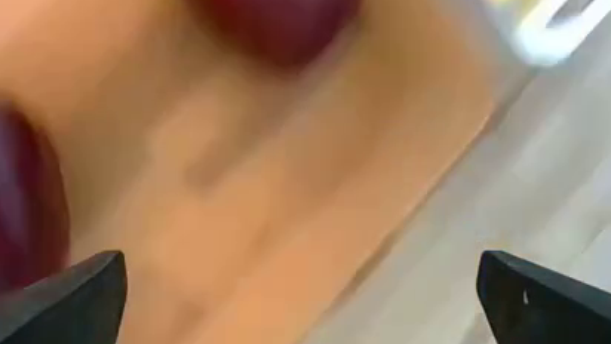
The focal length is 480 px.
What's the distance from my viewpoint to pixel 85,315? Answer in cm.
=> Somewhere near 8 cm.
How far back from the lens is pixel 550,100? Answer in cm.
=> It's 33 cm away.
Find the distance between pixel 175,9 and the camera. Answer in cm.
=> The camera is 24 cm from pixel 175,9.
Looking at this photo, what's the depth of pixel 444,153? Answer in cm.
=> That's 30 cm.
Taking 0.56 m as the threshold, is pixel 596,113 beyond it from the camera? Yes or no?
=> no
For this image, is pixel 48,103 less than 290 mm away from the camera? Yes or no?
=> yes
